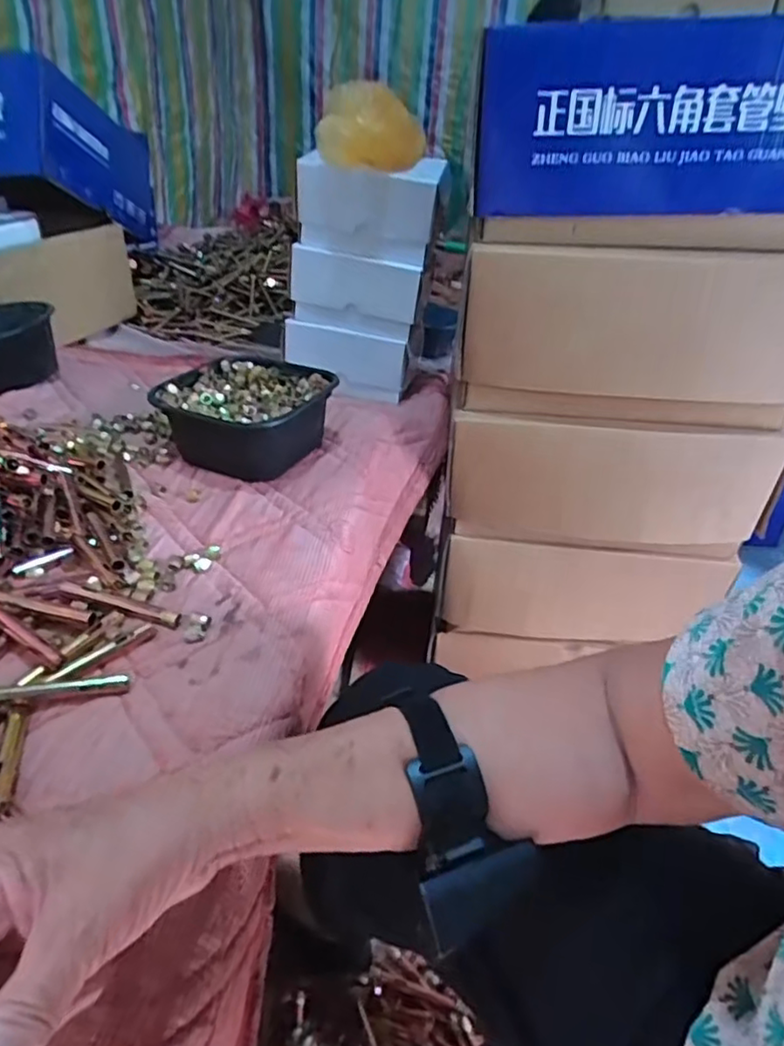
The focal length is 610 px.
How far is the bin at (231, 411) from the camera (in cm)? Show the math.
Opposite edges: (147, 396), (331, 395)
Actual size: about 21.1 cm
Apparent size = sqrt((331 - 147)^2 + (396 - 395)^2) = 184 px
Depth = focal length * actual size / apparent size = 610 * 21.1 / 184 = 70.0 cm
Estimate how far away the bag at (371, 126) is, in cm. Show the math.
Opposite edges: (315, 132), (424, 132)
Actual size: about 14.0 cm
Apparent size = 424 - 315 = 109 px
Depth = focal length * actual size / apparent size = 610 * 14.0 / 109 = 78.3 cm
